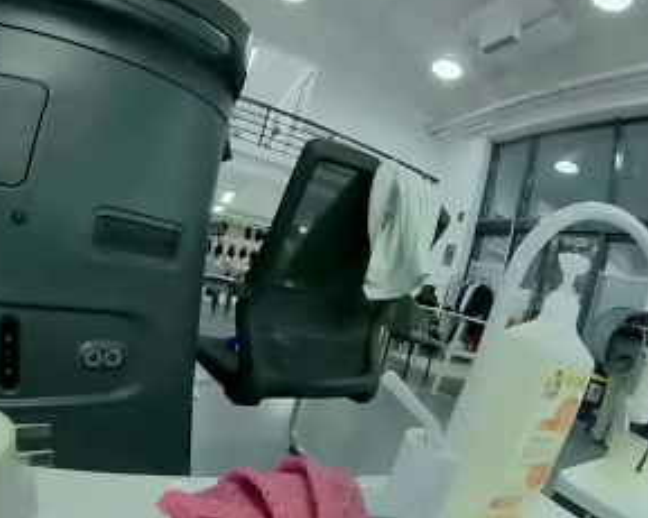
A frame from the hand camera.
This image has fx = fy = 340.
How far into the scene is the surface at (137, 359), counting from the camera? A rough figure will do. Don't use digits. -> Forty-two centimetres.
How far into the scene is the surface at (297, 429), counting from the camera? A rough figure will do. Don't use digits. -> One hundred fifty-one centimetres.
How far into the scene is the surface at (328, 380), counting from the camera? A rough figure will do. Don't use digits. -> Eighty-four centimetres.
